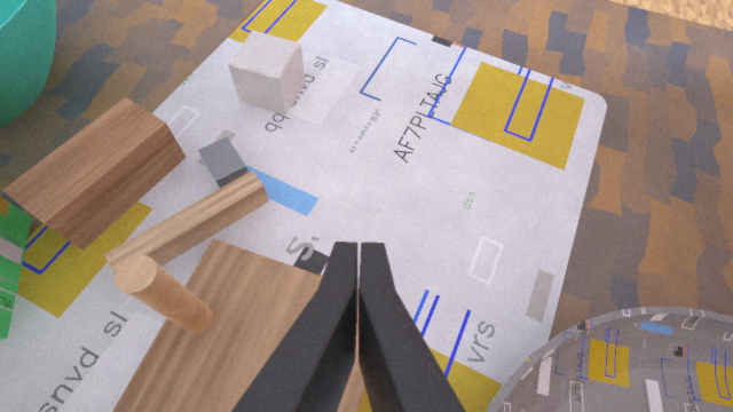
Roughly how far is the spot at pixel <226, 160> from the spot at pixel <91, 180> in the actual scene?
6.6 centimeters
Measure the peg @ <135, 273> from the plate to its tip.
6.5 centimeters
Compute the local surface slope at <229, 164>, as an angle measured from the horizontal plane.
0 deg
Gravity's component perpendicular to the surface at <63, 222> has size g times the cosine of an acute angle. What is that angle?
90 deg
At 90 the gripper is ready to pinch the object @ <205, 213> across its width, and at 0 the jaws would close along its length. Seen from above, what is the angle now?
39 deg
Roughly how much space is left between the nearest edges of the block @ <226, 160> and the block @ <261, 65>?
3.6 centimeters
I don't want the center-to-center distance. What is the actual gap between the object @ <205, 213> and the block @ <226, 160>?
0.7 centimeters
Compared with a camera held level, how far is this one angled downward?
61 deg
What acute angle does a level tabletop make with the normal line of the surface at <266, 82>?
0 deg
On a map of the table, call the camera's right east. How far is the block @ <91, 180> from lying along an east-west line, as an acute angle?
56 deg
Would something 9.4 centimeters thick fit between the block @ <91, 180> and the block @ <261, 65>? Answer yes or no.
no
